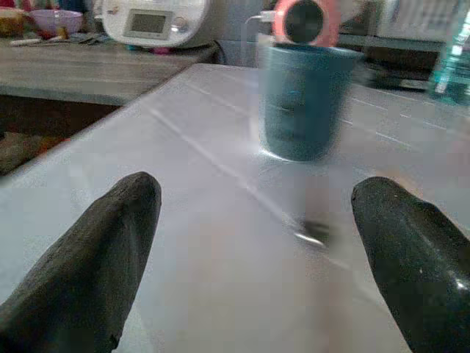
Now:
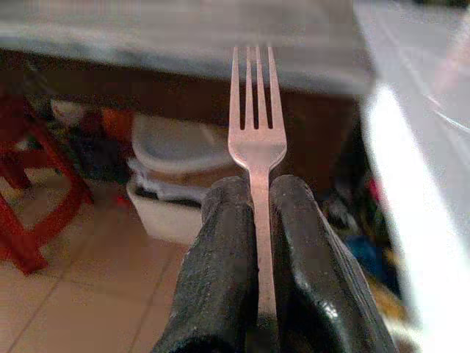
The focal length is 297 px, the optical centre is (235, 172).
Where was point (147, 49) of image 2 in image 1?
[37, 87]
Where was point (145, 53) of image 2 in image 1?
[36, 89]
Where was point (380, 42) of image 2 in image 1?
[178, 90]
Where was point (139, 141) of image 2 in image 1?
hidden
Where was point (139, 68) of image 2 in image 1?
[34, 99]
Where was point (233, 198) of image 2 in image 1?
on the gripper
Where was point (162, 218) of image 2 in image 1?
hidden
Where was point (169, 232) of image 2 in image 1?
hidden
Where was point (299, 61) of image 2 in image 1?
[123, 96]
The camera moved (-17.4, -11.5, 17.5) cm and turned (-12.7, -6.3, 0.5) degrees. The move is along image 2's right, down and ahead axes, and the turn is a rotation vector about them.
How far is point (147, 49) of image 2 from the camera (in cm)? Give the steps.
Same point in image 1: (37, 87)
Lens distortion: small
Without the rotation = (37, 87) rotated by (12.7, 6.3, -0.5) degrees = (65, 20)
Shift in x = 65 - 147 = -82 px
Pixels from centre = 65 - 235 = -170 px
Depth = (focal length * move right - pixels from centre * move ahead) / shift = (297 * (-17.4) - (-170) * 17.5) / (-82) = (-5167.8 - (-2975)) / (-82) = -2192.8 / (-82) = 26.7 cm
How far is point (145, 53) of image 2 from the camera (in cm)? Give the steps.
Same point in image 1: (36, 89)
Lens distortion: small
Without the rotation = (36, 89) rotated by (12.7, 6.3, -0.5) degrees = (64, 22)
Shift in x = 64 - 145 = -81 px
Pixels from centre = 64 - 235 = -171 px
Depth = (focal length * move right - pixels from centre * move ahead) / shift = (297 * (-17.4) - (-171) * 17.5) / (-81) = (-5167.8 - (-2992.5)) / (-81) = -2175.3 / (-81) = 26.9 cm
